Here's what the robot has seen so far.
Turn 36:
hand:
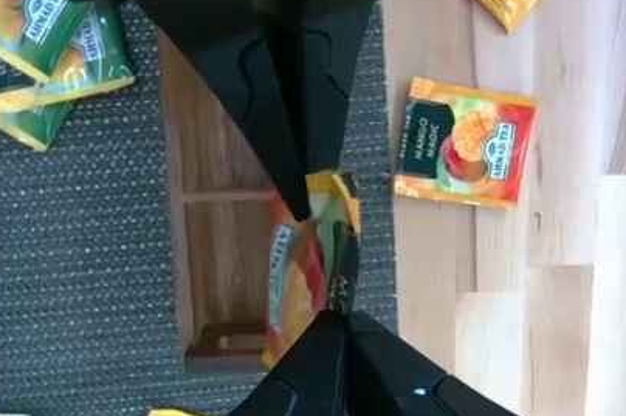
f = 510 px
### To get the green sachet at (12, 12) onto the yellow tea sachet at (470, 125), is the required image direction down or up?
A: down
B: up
A

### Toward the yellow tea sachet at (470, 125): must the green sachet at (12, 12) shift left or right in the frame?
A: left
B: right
B

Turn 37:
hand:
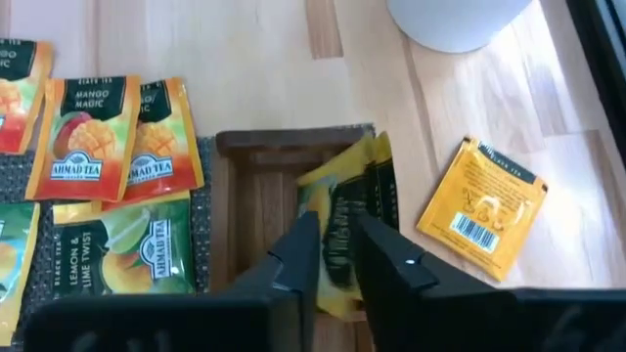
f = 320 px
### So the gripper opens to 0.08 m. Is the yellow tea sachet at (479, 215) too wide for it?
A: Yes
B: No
B

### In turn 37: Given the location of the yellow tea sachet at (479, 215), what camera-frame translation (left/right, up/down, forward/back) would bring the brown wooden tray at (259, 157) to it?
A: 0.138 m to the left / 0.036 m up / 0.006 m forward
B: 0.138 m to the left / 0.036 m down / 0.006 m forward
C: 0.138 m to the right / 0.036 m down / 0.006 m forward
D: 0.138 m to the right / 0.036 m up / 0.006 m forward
C

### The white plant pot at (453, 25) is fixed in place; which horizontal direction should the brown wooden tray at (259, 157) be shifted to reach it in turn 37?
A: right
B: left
A

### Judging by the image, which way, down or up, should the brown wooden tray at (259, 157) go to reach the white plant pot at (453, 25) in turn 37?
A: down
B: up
B

